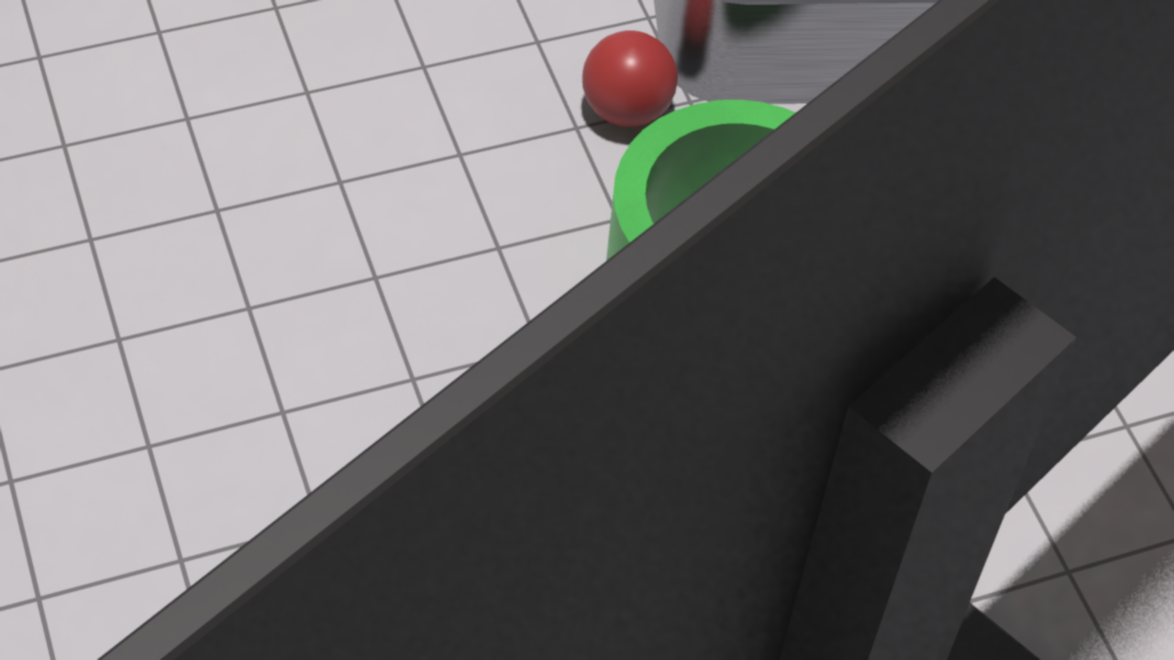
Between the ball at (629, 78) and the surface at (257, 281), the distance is 7 inches.
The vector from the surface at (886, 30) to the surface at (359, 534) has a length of 24 inches.
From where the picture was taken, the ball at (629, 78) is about 35 inches away.
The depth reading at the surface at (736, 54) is 36 inches.
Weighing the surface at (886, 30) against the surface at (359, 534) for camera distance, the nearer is the surface at (359, 534).
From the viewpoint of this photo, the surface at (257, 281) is 34 inches away.
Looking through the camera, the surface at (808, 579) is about 23 inches away.
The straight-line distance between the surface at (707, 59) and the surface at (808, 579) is 15 inches.
